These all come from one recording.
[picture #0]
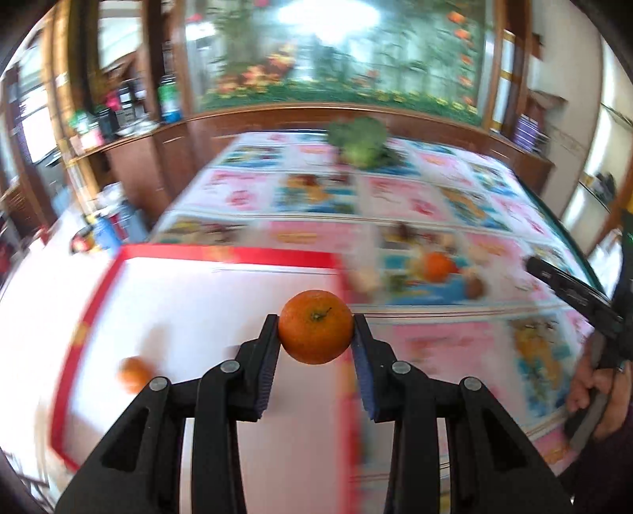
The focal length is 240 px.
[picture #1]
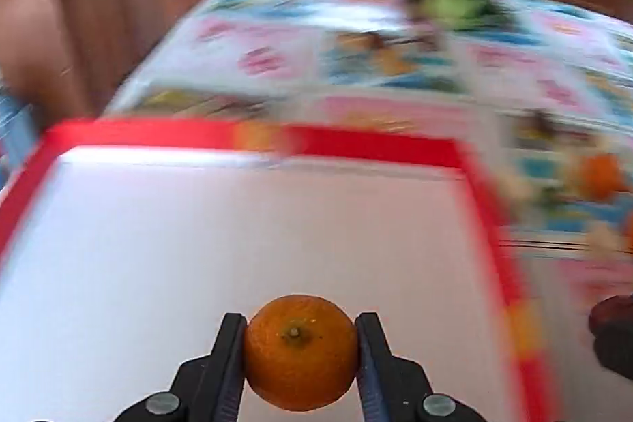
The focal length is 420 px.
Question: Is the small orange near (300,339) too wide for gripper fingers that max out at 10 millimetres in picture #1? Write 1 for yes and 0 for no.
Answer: 1

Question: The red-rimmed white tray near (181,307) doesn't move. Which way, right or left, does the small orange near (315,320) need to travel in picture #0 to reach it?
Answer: Left

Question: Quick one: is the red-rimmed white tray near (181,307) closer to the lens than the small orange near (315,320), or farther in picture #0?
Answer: Farther

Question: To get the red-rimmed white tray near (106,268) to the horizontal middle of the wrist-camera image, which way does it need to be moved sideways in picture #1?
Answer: Right

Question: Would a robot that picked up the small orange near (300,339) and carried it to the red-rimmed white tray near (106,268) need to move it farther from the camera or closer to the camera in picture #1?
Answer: Farther

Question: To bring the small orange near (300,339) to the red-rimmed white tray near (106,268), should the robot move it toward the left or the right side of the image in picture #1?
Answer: Left

